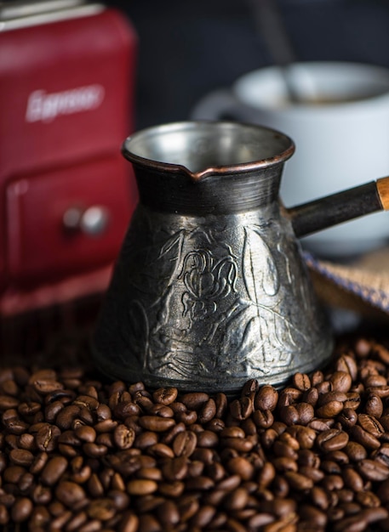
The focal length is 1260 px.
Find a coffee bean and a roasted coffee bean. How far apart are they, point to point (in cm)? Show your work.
Coffee bean: pixel (156, 423), depth ≈ 38.6 cm
Roasted coffee bean: pixel (332, 439), depth ≈ 38.4 cm
Offset in the image plane ≈ 5.4 cm
Depth offset = 38.6 - 38.4 = 0.2 cm
Distance = sqrt(offset in the image plane^2 + depth offset^2) = sqrt(5.4^2 + 0.2^2) = 5.4 cm
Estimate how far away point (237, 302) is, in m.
0.404
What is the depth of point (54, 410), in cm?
40.3
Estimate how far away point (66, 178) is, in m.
0.571
